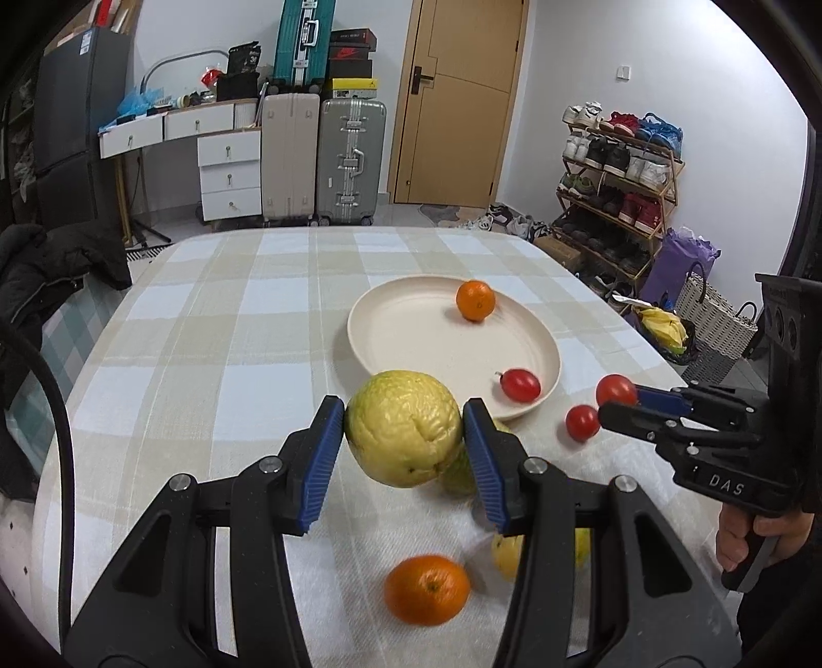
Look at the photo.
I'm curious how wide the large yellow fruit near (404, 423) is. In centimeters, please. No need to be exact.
approx. 4 centimeters
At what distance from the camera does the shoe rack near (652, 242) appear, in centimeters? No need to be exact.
approx. 115 centimeters
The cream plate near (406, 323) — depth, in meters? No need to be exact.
approx. 0.31 meters
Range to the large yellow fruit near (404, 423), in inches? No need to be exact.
approx. 4 inches
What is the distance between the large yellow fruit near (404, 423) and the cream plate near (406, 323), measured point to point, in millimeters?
approx. 215 millimeters
